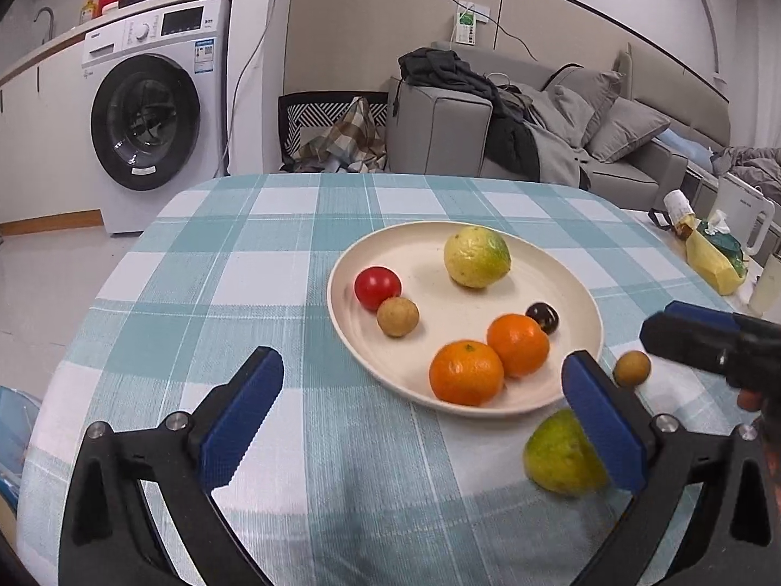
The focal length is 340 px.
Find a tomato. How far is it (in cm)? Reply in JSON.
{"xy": [377, 283], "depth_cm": 22.1}
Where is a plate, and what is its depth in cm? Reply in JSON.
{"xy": [453, 313], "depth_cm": 24.2}
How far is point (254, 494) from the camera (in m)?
0.114
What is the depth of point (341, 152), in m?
1.434
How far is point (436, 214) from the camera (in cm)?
38.9
